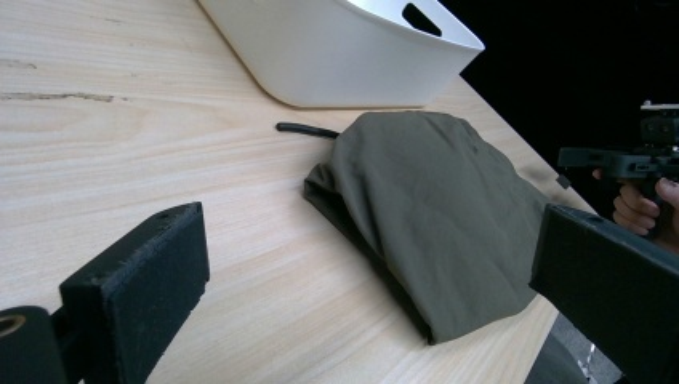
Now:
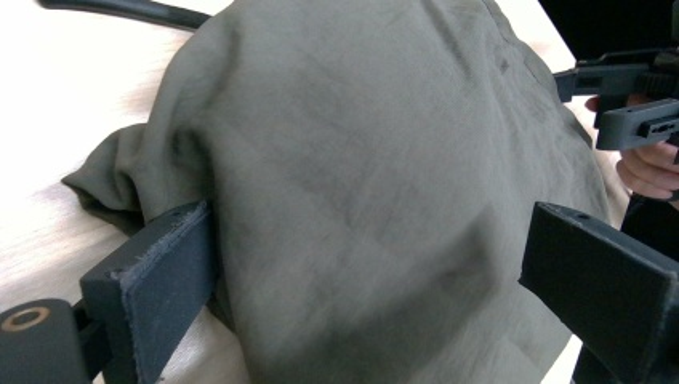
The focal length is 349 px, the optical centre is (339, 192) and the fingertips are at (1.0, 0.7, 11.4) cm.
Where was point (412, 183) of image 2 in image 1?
[436, 184]
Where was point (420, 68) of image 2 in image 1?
[432, 145]
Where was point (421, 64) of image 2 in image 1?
[432, 144]
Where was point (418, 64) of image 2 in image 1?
[431, 144]
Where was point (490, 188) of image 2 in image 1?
[472, 193]
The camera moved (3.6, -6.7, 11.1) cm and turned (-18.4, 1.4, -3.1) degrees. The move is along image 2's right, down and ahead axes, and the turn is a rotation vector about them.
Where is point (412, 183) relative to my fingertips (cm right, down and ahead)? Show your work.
Match in image 1: (436, 184)
Lens distortion: small
With the camera's turn undone = (436, 184) rotated by (18.4, -1.4, 3.1) degrees = (436, 73)
Disparity in y = 73 - 183 = -110 px
Pixels from centre = 73 - 192 = -119 px
Depth = (focal length * move down - pixels from centre * move ahead) / disparity = (349 * (-6.7) - (-119) * 11.1) / (-110) = (-2338.3 - (-1320.9)) / (-110) = -1017.4 / (-110) = 9.2 cm
Right of the camera = (x - centre x) * depth / focal length = (412 - 339) * 9.2 / 349 = 1.9 cm
Down from the camera = (y - centre y) * depth / focal length = (183 - 192) * 9.2 / 349 = -0.2 cm
Offset = (right, down, depth) - fingertips = (1.9, -0.2, 9.2) - (1.0, 0.7, 11.4) = (0.9, -0.9, -2.2) cm
Between the fingers? maybe
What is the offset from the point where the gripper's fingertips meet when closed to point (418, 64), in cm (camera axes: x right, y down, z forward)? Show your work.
Match in image 1: (431, 144)
Lens distortion: small, but the shift is too small to rely on once the turn is undone
Depth by eye: about 11.1 cm
Right of the camera = (x - centre x) * depth / focal length = (418 - 339) * 11.1 / 349 = 2.5 cm
Down from the camera = (y - centre y) * depth / focal length = (64 - 192) * 11.1 / 349 = -4.1 cm
Offset = (right, down, depth) - fingertips = (2.5, -4.1, 11.1) - (1.0, 0.7, 11.4) = (1.5, -4.8, -0.3) cm
Between the fingers? no
